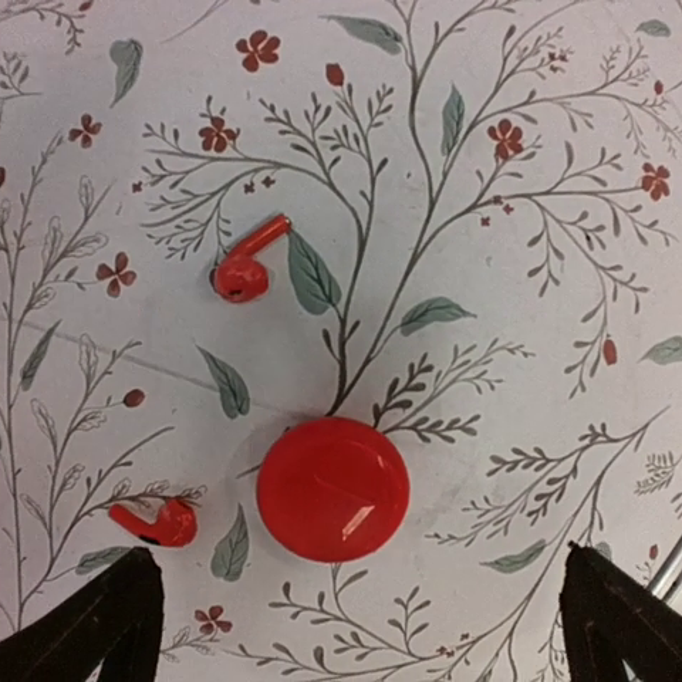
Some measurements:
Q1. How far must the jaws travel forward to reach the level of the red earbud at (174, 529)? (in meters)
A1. 0.039 m.

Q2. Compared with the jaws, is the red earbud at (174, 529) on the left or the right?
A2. Left.

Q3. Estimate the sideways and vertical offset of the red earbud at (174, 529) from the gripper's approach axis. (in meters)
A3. Left by 0.062 m, down by 0.032 m.

